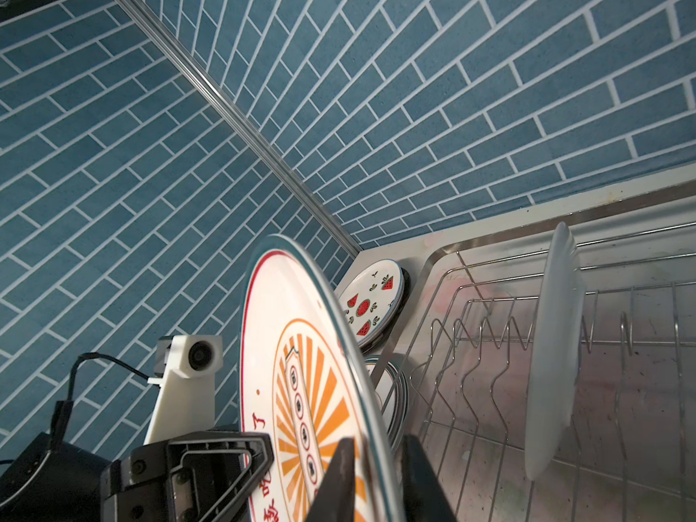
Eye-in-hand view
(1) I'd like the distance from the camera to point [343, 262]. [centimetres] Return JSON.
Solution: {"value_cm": 100.0}
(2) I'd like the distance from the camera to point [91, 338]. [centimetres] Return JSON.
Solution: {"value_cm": 65.5}
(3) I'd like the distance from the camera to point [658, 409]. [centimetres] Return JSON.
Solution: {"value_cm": 22.6}
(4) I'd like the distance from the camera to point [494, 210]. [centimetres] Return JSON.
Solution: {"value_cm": 60.9}
